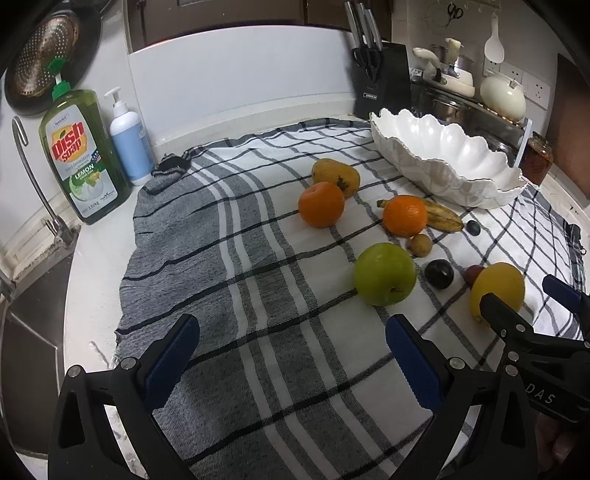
What's the distance from my viewpoint to the surface at (210, 422)? Report lengths in m. Answer in JSON.
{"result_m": 0.112}
What's the distance from my viewpoint to the surface at (401, 387)? Report lengths in m. Answer in JSON.
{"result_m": 0.125}
What's the distance from my viewpoint to the surface at (306, 205)? Report lengths in m. Answer in JSON.
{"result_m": 0.212}
What's the distance from my viewpoint to the surface at (158, 349)? Report lengths in m. Answer in JSON.
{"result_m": 0.072}
What's the distance from my viewpoint to the surface at (111, 174)? Report lengths in m. Answer in JSON.
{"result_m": 0.262}
What's the distance from my viewpoint to the surface at (322, 96)? Report lengths in m. Answer in JSON.
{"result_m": 0.474}
